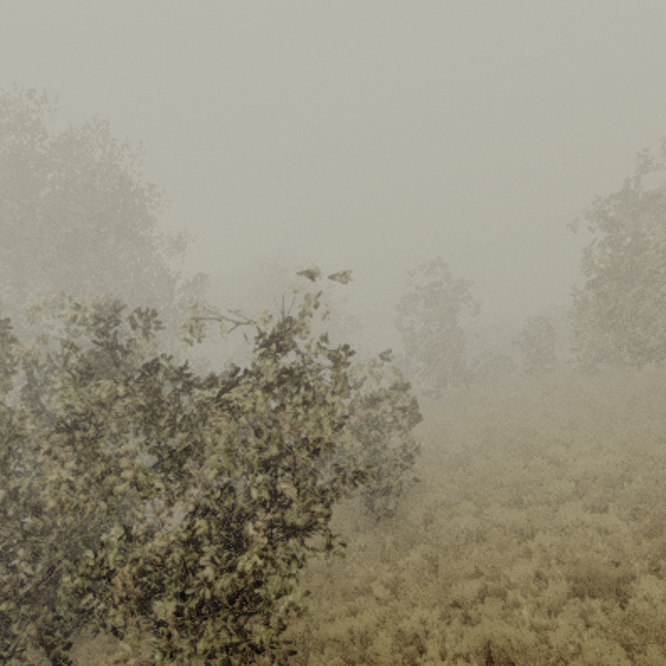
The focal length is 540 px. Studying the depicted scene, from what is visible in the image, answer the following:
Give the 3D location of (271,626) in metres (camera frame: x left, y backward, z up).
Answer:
(0.73, -5.97, -3.52)

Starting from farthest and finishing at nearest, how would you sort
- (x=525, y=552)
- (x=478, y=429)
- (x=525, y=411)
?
(x=525, y=411) → (x=478, y=429) → (x=525, y=552)

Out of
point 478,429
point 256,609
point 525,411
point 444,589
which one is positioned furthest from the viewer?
point 525,411

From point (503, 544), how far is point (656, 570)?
2.34 metres

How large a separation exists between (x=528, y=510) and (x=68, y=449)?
8.95m

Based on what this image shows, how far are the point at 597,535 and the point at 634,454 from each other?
183 inches

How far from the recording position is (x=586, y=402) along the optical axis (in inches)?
750

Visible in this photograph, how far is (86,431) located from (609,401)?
16.0m

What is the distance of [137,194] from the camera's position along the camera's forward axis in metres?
21.8

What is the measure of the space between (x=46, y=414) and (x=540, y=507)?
1026 centimetres

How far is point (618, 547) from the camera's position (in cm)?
876

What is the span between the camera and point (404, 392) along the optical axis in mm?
13152

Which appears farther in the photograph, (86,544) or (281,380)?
(86,544)

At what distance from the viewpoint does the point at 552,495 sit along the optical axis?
1120cm

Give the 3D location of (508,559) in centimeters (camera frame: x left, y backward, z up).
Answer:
(-281, -878, -373)

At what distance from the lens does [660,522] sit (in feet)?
28.8

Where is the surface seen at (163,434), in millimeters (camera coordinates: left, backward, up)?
(2528, -7611, -1539)

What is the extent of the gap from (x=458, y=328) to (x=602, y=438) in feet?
47.1

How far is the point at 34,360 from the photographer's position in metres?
9.39

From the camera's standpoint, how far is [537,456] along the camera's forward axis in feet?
47.9

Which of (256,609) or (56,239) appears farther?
(56,239)

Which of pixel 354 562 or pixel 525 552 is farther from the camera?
pixel 354 562
